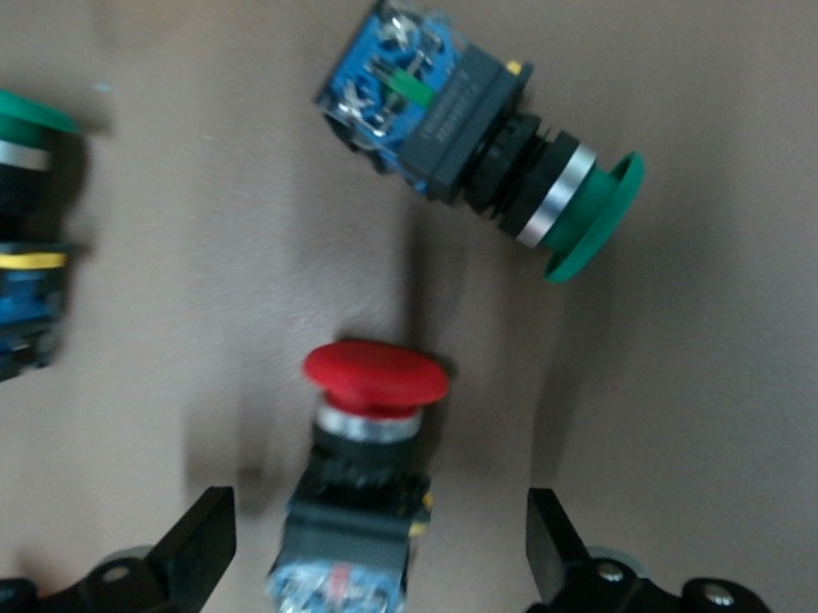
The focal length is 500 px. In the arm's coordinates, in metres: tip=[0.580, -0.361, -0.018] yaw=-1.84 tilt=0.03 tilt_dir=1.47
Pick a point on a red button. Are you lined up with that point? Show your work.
Red button: at (373, 385)
Where the gripper would land: (381, 499)
Gap right in the picture ≈ 0.002 m
Gap up in the picture ≈ 0.048 m
Picture right, in the arm's axes = (cos(yaw), sin(yaw)) = (cos(-1.84), sin(-1.84)) = (-0.266, -0.964)
Picture up, in the arm's axes = (-sin(yaw), cos(yaw)) = (0.964, -0.266)
Move = gap right · picture right + gap up · picture up = 0.002 · (-0.266, -0.964) + 0.048 · (0.964, -0.266) = (0.046, -0.015) m
New position = tip + move = (0.580, -0.361) + (0.046, -0.015) = (0.626, -0.376) m
Distance to move = √(0.046² + (-0.015)²) = 0.048 m
Lined up (within 0.02 m)? 0.048 ≥ 0.02, so no
